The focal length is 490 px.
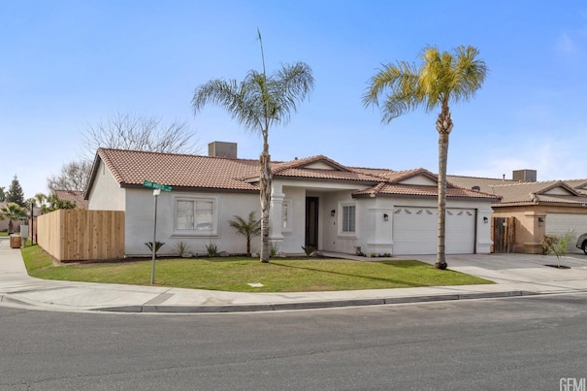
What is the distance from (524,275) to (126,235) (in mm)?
14901

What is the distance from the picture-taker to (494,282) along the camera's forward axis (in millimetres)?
15640

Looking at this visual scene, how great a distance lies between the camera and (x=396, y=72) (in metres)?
17.7

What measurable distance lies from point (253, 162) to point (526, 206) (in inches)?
559

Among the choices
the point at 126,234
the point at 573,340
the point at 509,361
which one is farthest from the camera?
the point at 126,234

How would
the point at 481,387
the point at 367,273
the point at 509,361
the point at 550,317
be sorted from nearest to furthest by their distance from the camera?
the point at 481,387
the point at 509,361
the point at 550,317
the point at 367,273

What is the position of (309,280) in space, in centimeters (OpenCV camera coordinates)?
(49, 253, 1453)

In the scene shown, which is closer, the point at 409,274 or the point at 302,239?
the point at 409,274

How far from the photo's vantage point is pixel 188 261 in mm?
17918

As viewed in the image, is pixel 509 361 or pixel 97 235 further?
pixel 97 235

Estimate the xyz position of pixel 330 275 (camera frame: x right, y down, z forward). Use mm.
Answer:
(1164, 2517, 15536)

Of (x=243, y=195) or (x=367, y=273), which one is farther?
(x=243, y=195)

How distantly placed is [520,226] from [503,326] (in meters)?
18.1

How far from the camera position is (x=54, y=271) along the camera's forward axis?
648 inches

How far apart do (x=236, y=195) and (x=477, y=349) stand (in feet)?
49.8

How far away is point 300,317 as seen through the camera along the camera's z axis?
1001 cm

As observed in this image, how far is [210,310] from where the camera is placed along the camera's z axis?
10715mm

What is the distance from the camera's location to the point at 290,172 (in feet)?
69.2

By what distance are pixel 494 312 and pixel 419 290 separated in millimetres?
2984

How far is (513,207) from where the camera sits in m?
25.9

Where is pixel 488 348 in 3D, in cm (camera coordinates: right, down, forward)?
(291, 229, 735)

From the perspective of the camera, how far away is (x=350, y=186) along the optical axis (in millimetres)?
22133

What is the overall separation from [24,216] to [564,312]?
62.8 metres
